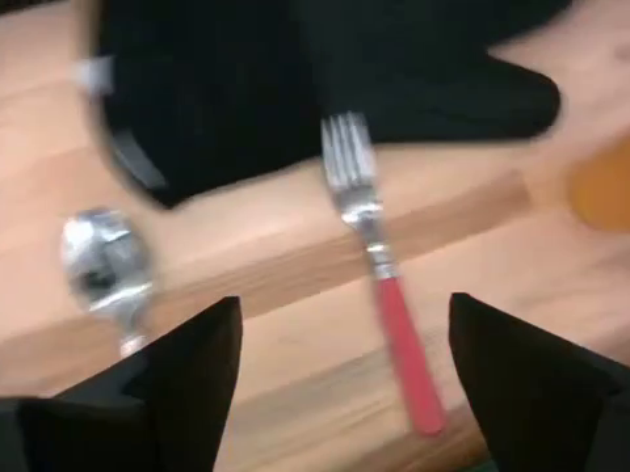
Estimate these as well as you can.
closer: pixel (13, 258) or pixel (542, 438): pixel (542, 438)
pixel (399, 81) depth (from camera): 26.1 cm
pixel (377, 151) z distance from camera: 27.1 cm
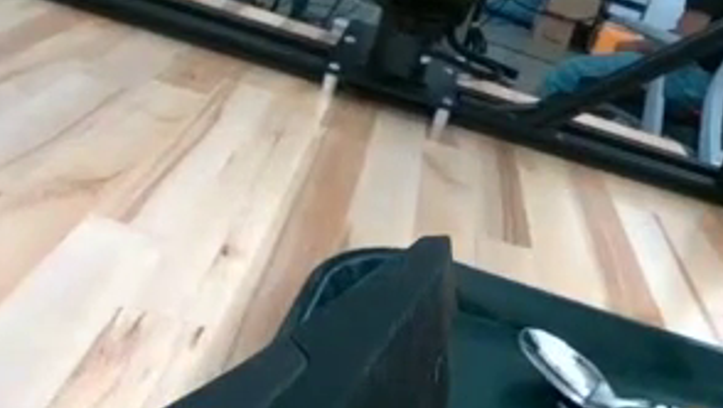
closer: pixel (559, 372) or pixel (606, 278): pixel (559, 372)
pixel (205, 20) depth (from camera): 78.5 cm
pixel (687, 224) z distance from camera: 70.7 cm
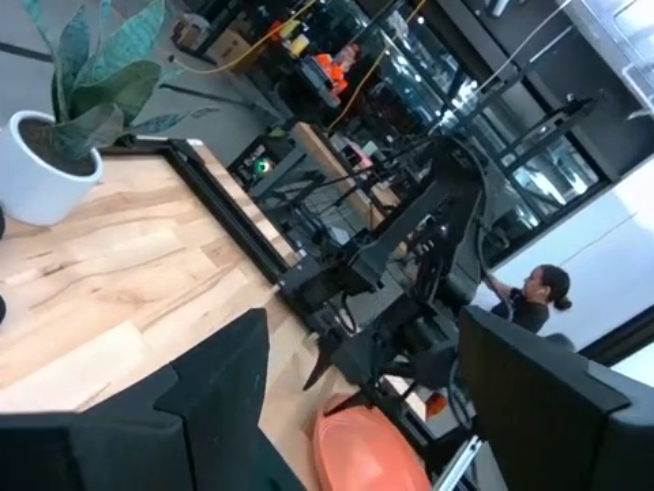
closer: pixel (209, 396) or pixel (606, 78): pixel (209, 396)
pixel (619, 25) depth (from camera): 402.7 cm
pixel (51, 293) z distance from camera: 41.7 cm
